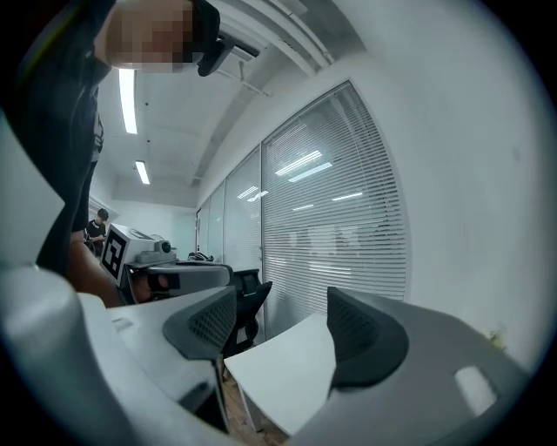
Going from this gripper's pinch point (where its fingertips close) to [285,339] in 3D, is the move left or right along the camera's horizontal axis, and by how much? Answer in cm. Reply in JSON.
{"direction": "right", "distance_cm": 3.9}

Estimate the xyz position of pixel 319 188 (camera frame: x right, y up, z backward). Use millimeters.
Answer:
(291, 253, -920)

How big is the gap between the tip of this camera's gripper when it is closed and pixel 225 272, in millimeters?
67

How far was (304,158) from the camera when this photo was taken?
1.04 metres

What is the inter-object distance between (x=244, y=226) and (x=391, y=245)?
1.51 m

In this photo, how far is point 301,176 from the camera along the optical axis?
3.446 ft

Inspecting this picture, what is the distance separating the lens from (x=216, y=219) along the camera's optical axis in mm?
2721

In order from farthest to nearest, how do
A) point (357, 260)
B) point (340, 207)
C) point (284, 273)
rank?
point (284, 273)
point (340, 207)
point (357, 260)

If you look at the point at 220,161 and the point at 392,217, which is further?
the point at 220,161

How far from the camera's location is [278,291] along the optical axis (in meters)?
1.15

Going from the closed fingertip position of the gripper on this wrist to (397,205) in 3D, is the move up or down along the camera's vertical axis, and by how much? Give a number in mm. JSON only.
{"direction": "up", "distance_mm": 149}

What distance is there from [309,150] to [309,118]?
353 millimetres

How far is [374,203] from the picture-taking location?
65.0cm

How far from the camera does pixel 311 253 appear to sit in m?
0.94

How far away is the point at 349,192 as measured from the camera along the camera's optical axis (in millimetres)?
763

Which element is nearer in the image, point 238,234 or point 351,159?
point 351,159

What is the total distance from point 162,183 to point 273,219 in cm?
545.1

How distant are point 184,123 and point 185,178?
268.9 cm

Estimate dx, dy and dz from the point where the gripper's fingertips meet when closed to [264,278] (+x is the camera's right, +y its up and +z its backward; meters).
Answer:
(-0.156, -0.517, -1.196)

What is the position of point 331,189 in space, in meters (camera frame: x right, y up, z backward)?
(0.351, 0.232, -0.856)

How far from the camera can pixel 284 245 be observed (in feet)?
3.75

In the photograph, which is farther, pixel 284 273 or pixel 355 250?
pixel 284 273

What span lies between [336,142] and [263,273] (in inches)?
52.91

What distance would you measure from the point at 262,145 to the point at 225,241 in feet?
5.31

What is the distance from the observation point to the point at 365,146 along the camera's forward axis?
0.69 meters

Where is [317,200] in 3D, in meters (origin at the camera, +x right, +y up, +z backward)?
(0.272, 0.164, -0.933)

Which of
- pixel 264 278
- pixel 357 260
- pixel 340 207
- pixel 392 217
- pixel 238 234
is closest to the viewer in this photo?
pixel 392 217
